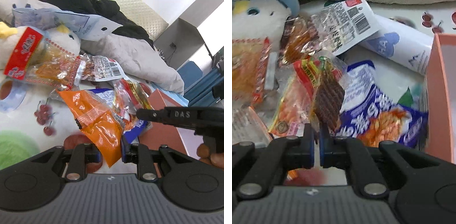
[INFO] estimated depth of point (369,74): 29.3 centimeters
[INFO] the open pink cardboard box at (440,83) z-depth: 17.9 centimeters
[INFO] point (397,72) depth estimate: 31.9 centimeters
